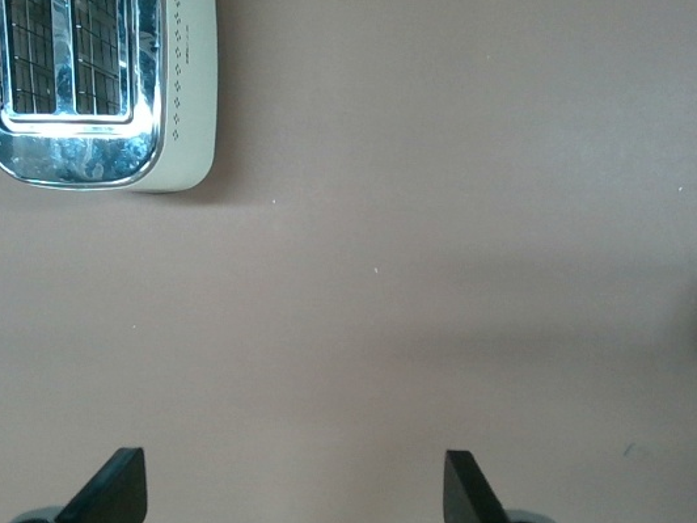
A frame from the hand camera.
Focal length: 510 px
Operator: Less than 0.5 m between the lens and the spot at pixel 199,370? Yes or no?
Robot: No.
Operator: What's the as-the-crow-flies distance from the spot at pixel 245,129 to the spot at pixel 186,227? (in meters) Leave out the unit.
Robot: 0.130
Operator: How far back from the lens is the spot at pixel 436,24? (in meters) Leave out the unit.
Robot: 0.552
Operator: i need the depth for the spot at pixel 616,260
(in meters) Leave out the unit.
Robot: 0.578
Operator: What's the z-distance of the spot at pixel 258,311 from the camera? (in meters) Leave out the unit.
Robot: 0.590
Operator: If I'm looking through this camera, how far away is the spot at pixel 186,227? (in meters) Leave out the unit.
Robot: 0.580
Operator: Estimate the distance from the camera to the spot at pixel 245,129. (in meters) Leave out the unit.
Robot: 0.566
